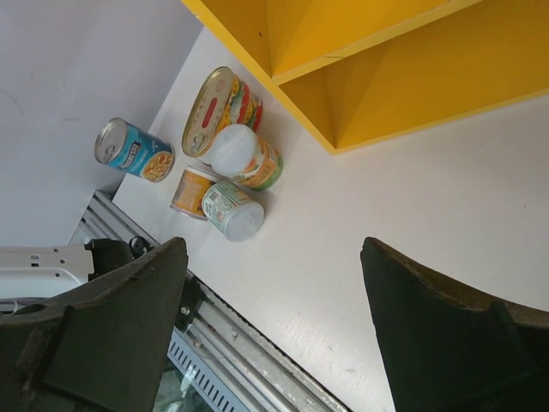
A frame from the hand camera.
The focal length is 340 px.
Turned upside down by a half turn, would the image show the small can at (124,148) in its left half? -> No.
Moving sideways at a steady speed, the small can at (124,148) would exit the picture quickest by heading which way, left or right? -> Left.
